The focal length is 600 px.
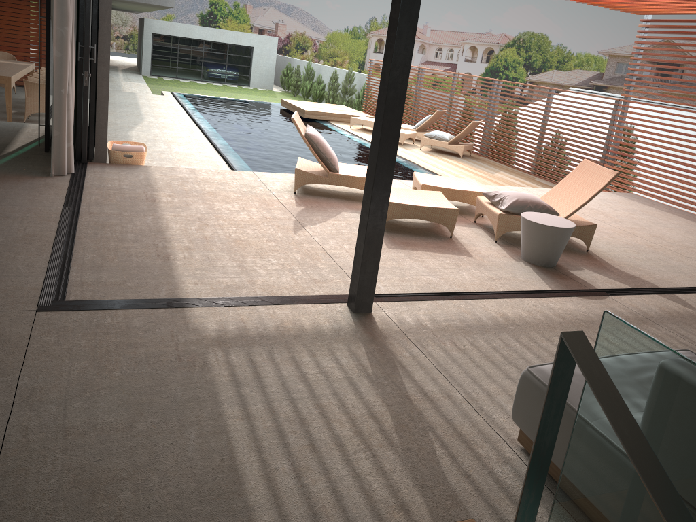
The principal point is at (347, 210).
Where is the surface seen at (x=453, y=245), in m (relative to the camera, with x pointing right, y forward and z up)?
(0.98, 5.56, -0.32)

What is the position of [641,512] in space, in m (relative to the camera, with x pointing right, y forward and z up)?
(0.74, 1.51, -0.76)

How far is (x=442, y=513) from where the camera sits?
7.17 feet

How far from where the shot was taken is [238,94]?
27.0 metres

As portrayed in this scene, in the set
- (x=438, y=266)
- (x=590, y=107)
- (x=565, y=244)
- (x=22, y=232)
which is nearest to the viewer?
(x=22, y=232)

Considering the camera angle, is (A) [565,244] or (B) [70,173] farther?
(B) [70,173]

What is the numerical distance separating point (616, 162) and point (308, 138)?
20.0 ft

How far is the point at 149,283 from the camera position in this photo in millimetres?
3821

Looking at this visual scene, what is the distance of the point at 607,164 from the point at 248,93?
20882mm

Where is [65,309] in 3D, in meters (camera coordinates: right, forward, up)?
(-1.54, 3.28, -0.54)

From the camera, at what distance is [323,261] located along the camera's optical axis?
4656mm

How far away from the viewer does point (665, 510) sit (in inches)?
47.2

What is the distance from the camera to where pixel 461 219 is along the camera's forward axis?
654 cm

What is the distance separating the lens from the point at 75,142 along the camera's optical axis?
720 cm

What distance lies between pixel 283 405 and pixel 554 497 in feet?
4.20

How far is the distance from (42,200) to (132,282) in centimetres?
188

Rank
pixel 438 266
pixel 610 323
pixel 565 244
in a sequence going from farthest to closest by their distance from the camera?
pixel 565 244 → pixel 438 266 → pixel 610 323

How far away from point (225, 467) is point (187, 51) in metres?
31.0

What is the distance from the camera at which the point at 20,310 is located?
321 centimetres

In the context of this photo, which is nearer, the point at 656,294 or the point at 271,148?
the point at 656,294

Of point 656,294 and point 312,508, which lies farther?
point 656,294

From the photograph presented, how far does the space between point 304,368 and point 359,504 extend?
94 centimetres

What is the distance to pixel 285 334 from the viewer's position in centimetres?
337
